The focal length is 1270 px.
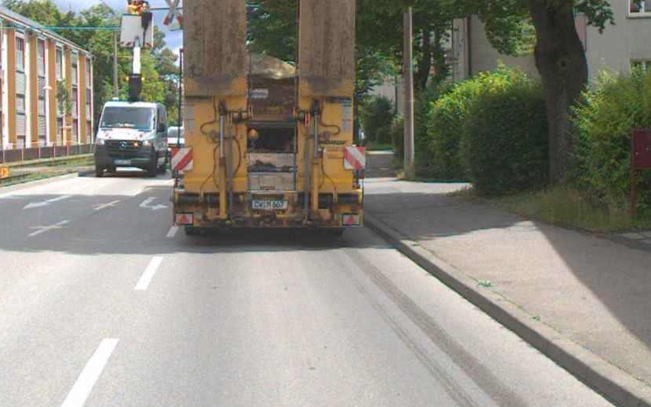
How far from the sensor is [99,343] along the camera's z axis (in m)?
9.25

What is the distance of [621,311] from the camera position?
10.2m

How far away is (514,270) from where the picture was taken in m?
13.3

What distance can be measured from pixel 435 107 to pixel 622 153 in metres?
17.4

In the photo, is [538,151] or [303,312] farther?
[538,151]

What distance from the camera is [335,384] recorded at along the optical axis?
25.7 feet

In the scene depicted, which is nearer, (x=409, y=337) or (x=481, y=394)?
(x=481, y=394)

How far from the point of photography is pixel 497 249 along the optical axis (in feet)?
50.4

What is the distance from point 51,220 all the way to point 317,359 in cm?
1373

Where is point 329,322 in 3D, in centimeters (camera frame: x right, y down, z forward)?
(3, 91, 1035)

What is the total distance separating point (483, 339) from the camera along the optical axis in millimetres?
9708

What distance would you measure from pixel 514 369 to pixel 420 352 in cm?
84

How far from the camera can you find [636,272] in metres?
12.5

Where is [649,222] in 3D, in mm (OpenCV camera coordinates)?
(4180, 217, 16723)

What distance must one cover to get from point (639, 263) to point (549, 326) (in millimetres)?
3962

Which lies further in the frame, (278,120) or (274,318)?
(278,120)

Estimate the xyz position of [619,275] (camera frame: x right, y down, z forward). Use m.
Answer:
(2.80, 0.65, 12.39)

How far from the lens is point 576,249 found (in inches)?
584

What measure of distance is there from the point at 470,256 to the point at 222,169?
3540 mm

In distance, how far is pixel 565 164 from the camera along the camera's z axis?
899 inches

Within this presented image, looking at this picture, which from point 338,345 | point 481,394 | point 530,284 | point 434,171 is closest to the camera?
point 481,394

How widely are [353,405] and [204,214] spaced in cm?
945

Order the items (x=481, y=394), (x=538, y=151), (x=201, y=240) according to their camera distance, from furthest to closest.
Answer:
1. (x=538, y=151)
2. (x=201, y=240)
3. (x=481, y=394)
